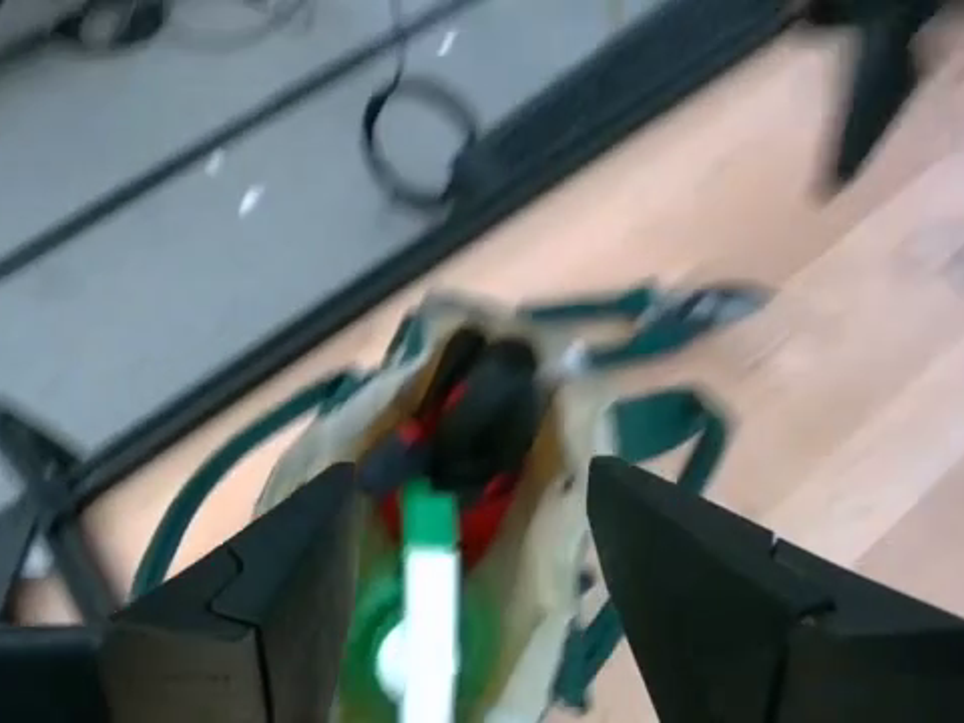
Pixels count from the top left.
- the bag at pixel (539, 655) lateral position vs fingertips: right 3.5 cm
- Fingers up or down in cam image for the bag at pixel (539, 655): down
- sensor-to-bag at pixel (539, 655) distance: 22.5 cm
